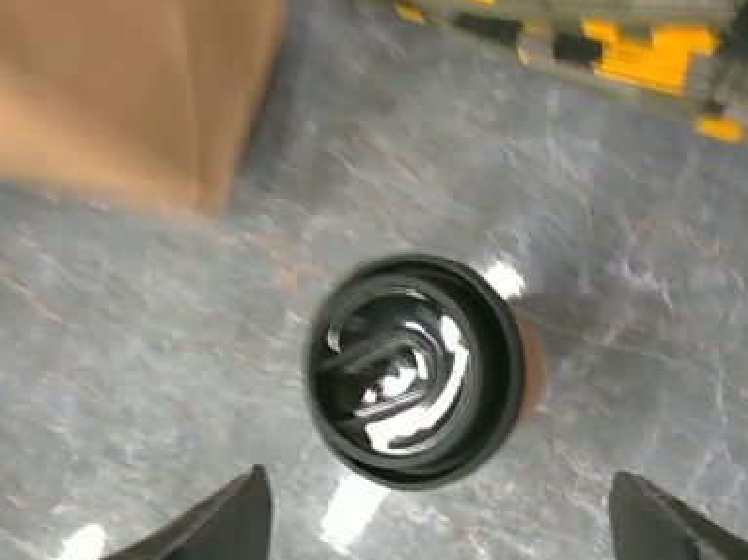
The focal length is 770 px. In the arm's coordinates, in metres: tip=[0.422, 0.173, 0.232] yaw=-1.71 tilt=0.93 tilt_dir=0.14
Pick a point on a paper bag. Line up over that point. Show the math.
Paper bag: at (86, 55)
Going straight down, the gripper lands at: (607, 438)
Gap right in the image ~ -0.180 m
Gap up in the image ~ 0.154 m
Image right, in the arm's axes = (cos(yaw), sin(yaw)) = (cos(-1.71), sin(-1.71)) = (-0.139, -0.990)
Image up, in the arm's axes = (-sin(yaw), cos(yaw)) = (0.990, -0.139)
Move = gap right * image right + gap up * image up = -0.180 * (-0.139, -0.990) + 0.154 * (0.990, -0.139) = (0.177, 0.157) m
Target = tip + move = (0.422, 0.173) + (0.177, 0.157) = (0.599, 0.330) m
Length of the move = sqrt(0.177**2 + 0.157**2) = 0.237 m
Lined up to begin with (within 0.02 m)? 0.237 >= 0.02, so no
